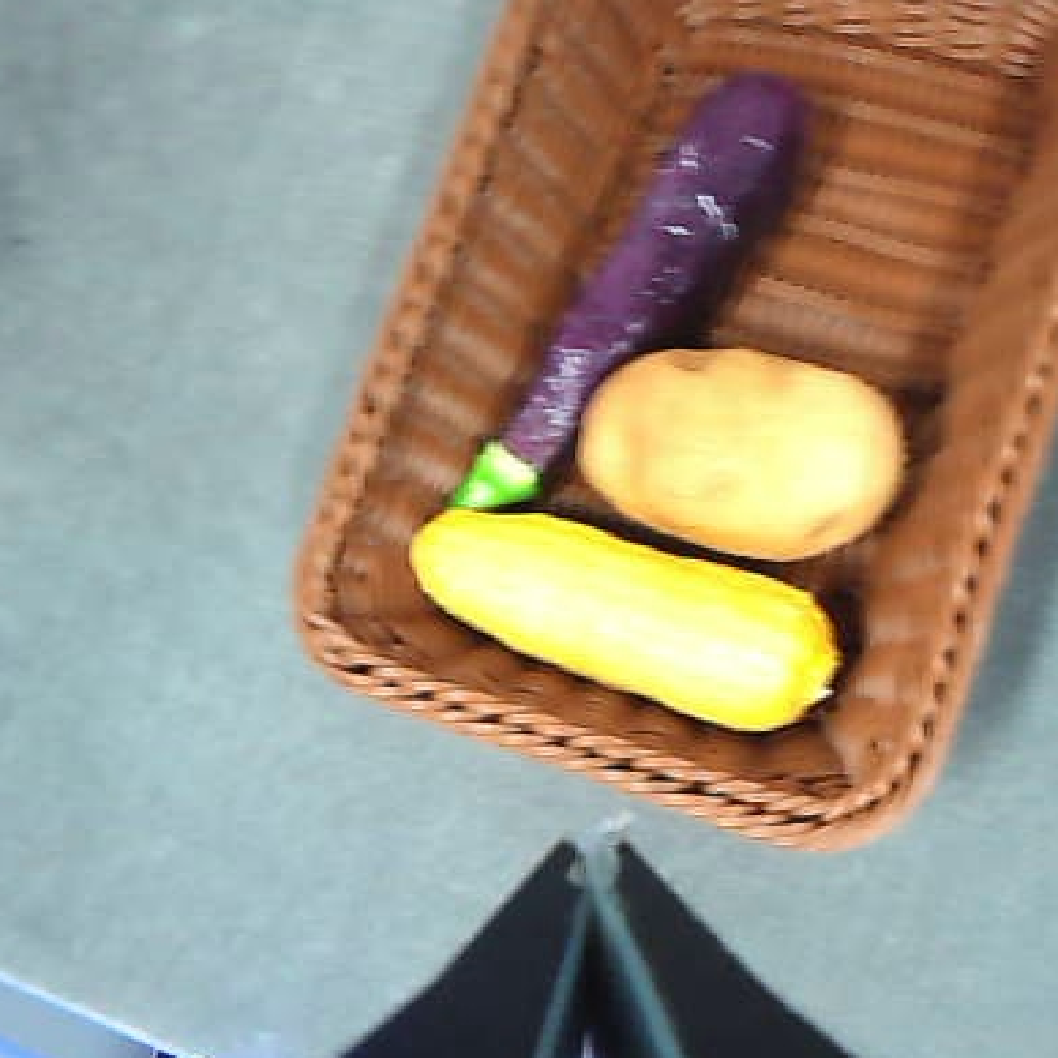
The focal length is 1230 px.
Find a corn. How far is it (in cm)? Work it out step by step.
Pixel: (631, 617)
Edge pixels: (411, 556), (833, 676)
Apparent size = √((833 − 411)² + (676 − 556)²) = 439 px
Real size ≈ 13.2 cm
Depth = focal length × real size / apparent size = 1230 × 13.2 / 439 = 37.0 cm
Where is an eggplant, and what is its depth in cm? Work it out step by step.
Pixel: (658, 265)
Edge pixels: (520, 502), (788, 82)
Apparent size = √((788 − 520)² + (502 − 82)²) = 498 px
Real size ≈ 15.2 cm
Depth = focal length × real size / apparent size = 1230 × 15.2 / 498 = 37.5 cm
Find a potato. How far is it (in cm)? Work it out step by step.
Pixel: (740, 454)
Edge pixels: (584, 412), (899, 491)
Apparent size = √((899 − 584)² + (491 − 412)²) = 325 px
Real size ≈ 9.3 cm
Depth = focal length × real size / apparent size = 1230 × 9.3 / 325 = 35.2 cm
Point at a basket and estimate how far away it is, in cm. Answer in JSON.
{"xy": [873, 246], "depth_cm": 40.5}
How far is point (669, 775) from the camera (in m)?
0.331
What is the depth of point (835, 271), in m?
0.406
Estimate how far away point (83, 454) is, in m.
0.450
